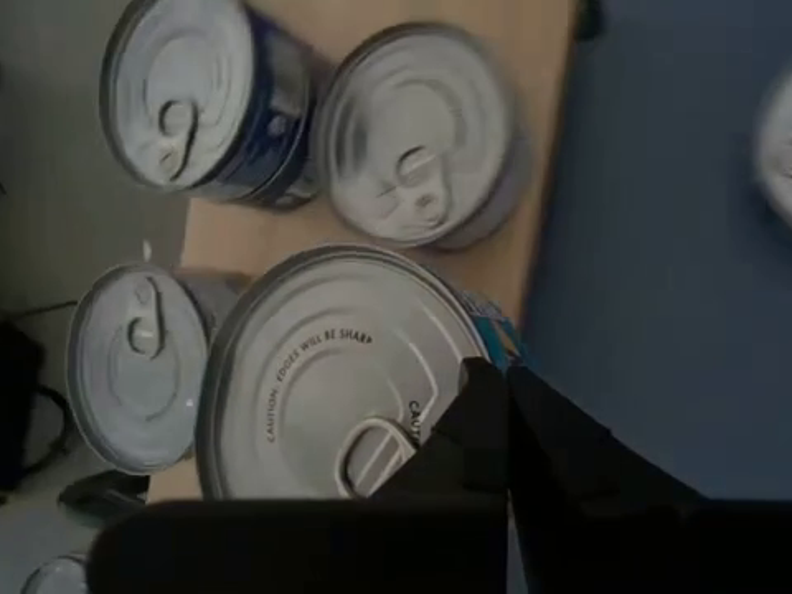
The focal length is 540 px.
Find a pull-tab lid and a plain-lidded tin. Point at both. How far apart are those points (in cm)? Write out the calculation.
Pull-tab lid: at (137, 332), depth ~ 21.5 cm
Plain-lidded tin: at (207, 93), depth ~ 20.1 cm
Gap in the image plane ~ 9.8 cm
Depth gap = 21.5 - 20.1 = 1.4 cm
Total distance = sqrt(gap in the image plane**2 + depth gap**2) = sqrt(9.8**2 + 1.4**2) = 9.9 cm
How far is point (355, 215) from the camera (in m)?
0.209
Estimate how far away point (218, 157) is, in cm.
19.9
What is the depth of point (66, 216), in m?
1.743
